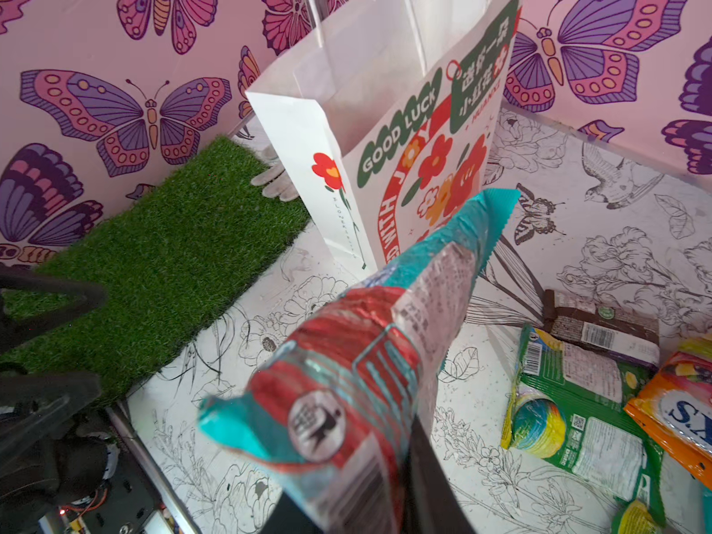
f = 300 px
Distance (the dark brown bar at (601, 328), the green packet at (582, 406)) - 91 mm.
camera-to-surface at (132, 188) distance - 557 mm.
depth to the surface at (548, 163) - 451 mm.
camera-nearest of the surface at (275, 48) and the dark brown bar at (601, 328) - The dark brown bar at (601, 328).
